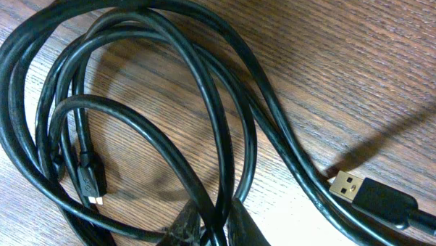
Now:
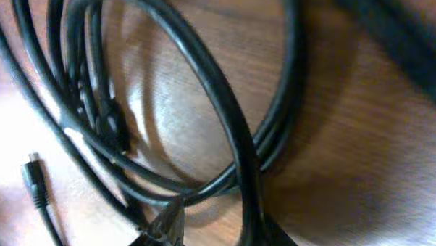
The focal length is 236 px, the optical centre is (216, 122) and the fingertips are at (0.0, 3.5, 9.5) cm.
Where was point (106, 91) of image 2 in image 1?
[88, 143]
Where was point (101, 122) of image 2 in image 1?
[81, 171]
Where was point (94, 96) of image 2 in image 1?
[71, 149]
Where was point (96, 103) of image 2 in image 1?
[75, 157]
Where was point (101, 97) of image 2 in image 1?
[82, 150]
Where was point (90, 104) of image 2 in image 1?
[68, 157]
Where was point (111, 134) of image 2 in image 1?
[89, 184]
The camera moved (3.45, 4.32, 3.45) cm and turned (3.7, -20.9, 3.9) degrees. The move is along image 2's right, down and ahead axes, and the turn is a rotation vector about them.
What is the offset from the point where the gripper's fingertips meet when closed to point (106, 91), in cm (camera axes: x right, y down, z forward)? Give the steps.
Same point in image 1: (88, 143)
Lens distortion: small
Corrected for the turn = (88, 143) rotated by (-3.7, 20.9, -3.9) degrees = (186, 160)
Parallax in x = 186 - 106 = 80 px
Pixels from centre = 186 - 216 = -30 px
Depth = (focal length × move right - pixels from centre × move ahead) / parallax = (236 × 3.45 - (-30) × 3.45) / 80 = (814.2 - (-103.5)) / 80 = 917.7 / 80 = 11.5 cm
Right of the camera = (x - centre x) × depth / focal length = (106 - 216) × 11.5 / 236 = -5.4 cm
Down from the camera = (y - centre y) × depth / focal length = (91 - 122) × 11.5 / 236 = -1.5 cm
From the fingertips = (right, down, depth) - fingertips = (-5.4, -1.5, 11.5) - (0.0, 3.5, 9.5) = (-5.4, -5.0, 2.0) cm
Between the fingers? no
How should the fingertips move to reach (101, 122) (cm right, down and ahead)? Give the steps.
Same point in image 1: (81, 171)
Lens distortion: small
Corrected for the turn = (81, 171) rotated by (-3.7, 20.9, -3.9) degrees = (182, 186)
Parallax in x = 182 - 101 = 81 px
Pixels from centre = 182 - 216 = -34 px
Depth = (focal length × move right - pixels from centre × move ahead) / parallax = (236 × 3.45 - (-34) × 3.45) / 81 = (814.2 - (-117.3)) / 81 = 931.5 / 81 = 11.5 cm
Right of the camera = (x - centre x) × depth / focal length = (101 - 216) × 11.5 / 236 = -5.6 cm
Down from the camera = (y - centre y) × depth / focal length = (122 - 122) × 11.5 / 236 = 0.0 cm
From the fingertips = (right, down, depth) - fingertips = (-5.6, 0.0, 11.5) - (0.0, 3.5, 9.5) = (-5.6, -3.5, 2.0) cm
Between the fingers? no
